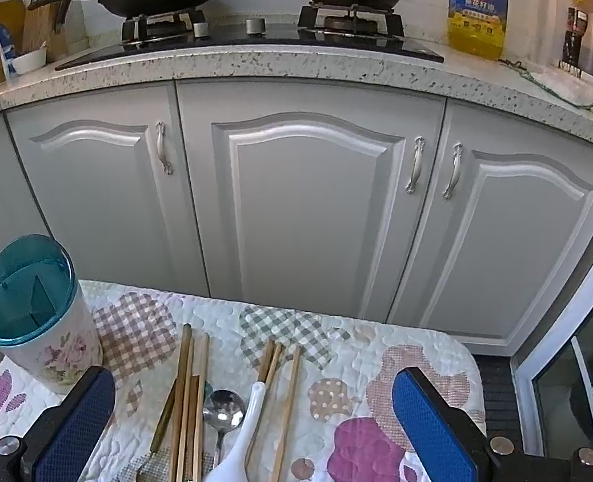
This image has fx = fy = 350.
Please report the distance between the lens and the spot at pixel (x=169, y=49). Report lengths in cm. That's 53.6 cm.
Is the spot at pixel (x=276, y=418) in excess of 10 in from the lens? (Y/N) Y.
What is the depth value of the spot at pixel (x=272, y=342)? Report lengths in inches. Estimated at 14.7 in.
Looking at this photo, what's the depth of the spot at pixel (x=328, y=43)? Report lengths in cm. The camera is 52.3 cm from the spot at pixel (x=328, y=43).
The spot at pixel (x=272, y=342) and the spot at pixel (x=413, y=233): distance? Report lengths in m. roughly 0.411 m
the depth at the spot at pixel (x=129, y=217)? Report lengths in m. I'd say 0.724 m.
